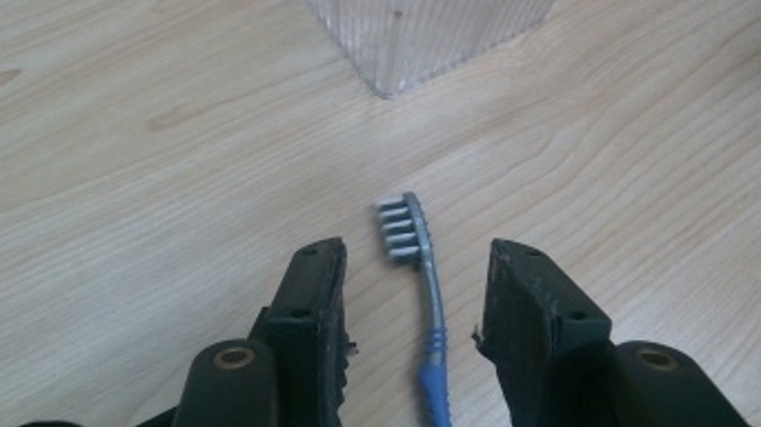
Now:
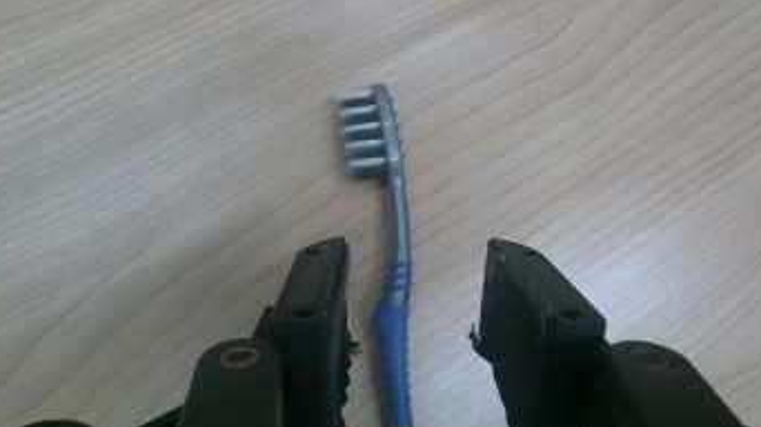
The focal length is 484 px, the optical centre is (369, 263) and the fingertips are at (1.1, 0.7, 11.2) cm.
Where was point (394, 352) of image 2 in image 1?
[438, 405]
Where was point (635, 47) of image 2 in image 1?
[605, 155]
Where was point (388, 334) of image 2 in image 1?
[431, 389]
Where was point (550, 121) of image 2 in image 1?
[546, 213]
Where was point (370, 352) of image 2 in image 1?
[418, 406]
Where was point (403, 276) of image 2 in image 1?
[440, 340]
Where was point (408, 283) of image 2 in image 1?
[444, 346]
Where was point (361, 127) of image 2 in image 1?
[397, 225]
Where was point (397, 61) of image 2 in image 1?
[420, 175]
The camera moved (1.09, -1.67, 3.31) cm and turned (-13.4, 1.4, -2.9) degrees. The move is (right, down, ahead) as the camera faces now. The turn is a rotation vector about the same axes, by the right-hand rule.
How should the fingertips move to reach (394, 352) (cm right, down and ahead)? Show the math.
In image 1: (438, 405)
Lens distortion: small
Without the rotation = (438, 405) rotated by (13.4, -1.4, 2.9) degrees = (419, 291)
Disparity in y = 291 - 352 = -61 px
Pixels from centre = 291 - 263 = 28 px
Depth = (focal length · move down - pixels from centre · move ahead) / disparity = (484 · (-1.67) - 28 · 3.31) / (-61) = (-808.28 - 92.68) / (-61) = -900.96 / (-61) = 14.8 cm
Right of the camera = (x - centre x) · depth / focal length = (394 - 369) · 14.8 / 484 = 0.8 cm
Down from the camera = (y - centre y) · depth / focal length = (352 - 263) · 14.8 / 484 = 2.7 cm
From the fingertips = (right, down, depth) - fingertips = (0.8, 2.7, 14.8) - (1.1, 0.7, 11.2) = (-0.3, 2.0, 3.6) cm
Between the fingers? no
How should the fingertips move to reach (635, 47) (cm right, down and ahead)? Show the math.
In image 1: (605, 155)
Lens distortion: small
Without the rotation = (605, 155) rotated by (13.4, -1.4, 2.9) degrees = (617, 43)
Disparity in x = 617 - 635 = -18 px
Pixels from centre = 617 - 369 = 248 px
Depth = (focal length · move right - pixels from centre · move ahead) / disparity = (484 · 1.09 - 248 · 3.31) / (-18) = (527.56 - 820.88) / (-18) = -293.32 / (-18) = 16.3 cm
Right of the camera ≈ 9.1 cm
Down from the camera ≈ -7.4 cm
From the fingertips = (right, down, depth) - fingertips = (9.1, -7.4, 16.3) - (1.1, 0.7, 11.2) = (8.0, -8.1, 5.1) cm
Between the fingers? no
